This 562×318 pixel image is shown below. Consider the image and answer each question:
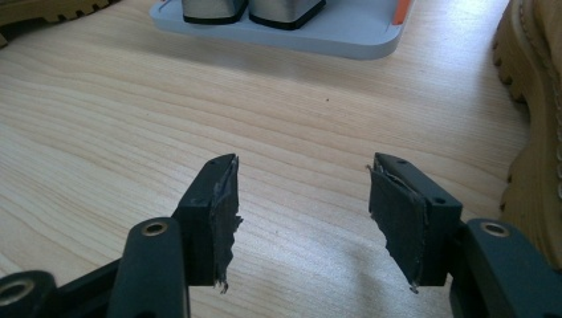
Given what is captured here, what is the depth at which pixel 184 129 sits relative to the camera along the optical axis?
0.20 meters

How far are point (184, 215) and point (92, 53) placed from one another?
0.929 ft

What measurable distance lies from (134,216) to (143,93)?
11.0 centimetres

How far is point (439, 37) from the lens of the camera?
0.22 m

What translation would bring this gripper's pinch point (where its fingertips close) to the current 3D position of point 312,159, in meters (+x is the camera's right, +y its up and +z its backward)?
(0.010, 0.008, -0.055)

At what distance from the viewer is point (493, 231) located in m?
0.07

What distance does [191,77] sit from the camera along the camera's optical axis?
0.755 ft

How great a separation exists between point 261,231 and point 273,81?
0.380 feet

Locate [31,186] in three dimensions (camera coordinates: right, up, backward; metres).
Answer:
(-0.161, -0.017, -0.185)

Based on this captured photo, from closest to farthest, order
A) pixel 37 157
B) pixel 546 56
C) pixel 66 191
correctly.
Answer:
pixel 546 56
pixel 66 191
pixel 37 157

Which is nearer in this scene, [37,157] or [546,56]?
[546,56]

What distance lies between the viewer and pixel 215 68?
0.763 ft

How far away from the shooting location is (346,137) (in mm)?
174

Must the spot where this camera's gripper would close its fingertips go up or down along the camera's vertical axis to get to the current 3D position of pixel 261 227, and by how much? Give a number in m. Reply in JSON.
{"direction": "down", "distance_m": 0.026}

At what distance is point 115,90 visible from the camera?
0.23 meters

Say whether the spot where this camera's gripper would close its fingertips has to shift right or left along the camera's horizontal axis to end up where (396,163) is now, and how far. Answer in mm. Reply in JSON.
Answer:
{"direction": "right", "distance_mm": 29}

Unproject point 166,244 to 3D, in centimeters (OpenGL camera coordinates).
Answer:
(-2.4, -1.8, -6.2)

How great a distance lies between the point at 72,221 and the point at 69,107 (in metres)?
0.11

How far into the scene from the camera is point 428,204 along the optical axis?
0.231 feet

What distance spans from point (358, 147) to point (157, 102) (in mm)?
152

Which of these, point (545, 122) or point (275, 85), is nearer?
point (545, 122)

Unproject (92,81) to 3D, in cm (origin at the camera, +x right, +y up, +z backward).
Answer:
(-16.2, 6.7, -24.6)

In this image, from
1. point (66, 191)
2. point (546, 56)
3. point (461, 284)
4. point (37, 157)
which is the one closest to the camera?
point (461, 284)

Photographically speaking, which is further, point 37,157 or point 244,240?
point 37,157

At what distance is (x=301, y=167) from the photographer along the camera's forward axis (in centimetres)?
16.5

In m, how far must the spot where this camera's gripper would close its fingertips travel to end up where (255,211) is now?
0.05

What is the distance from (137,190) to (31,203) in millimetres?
69
